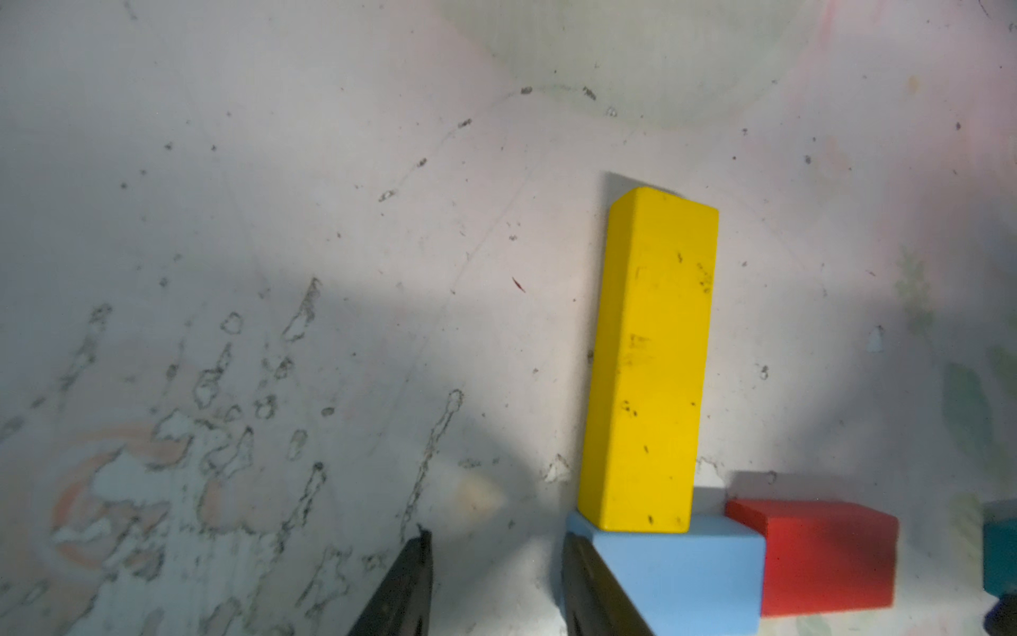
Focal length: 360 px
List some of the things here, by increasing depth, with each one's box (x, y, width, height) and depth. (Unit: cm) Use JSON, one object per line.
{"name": "yellow rectangular block", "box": [578, 188, 141, 345], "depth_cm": 9.7}
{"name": "light blue block", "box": [567, 511, 198, 125], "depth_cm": 10.2}
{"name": "red block", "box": [726, 499, 173, 118], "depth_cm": 11.4}

